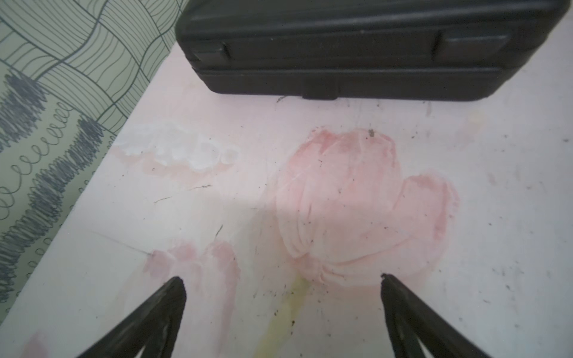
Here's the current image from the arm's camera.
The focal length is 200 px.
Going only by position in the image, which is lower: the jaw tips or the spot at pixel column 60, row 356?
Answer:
the spot at pixel column 60, row 356
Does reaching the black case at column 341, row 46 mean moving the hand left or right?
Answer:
right
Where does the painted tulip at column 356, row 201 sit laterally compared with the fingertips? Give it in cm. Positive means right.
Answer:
4.9
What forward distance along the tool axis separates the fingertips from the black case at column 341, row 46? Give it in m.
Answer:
0.083
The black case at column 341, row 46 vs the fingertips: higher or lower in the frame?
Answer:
higher
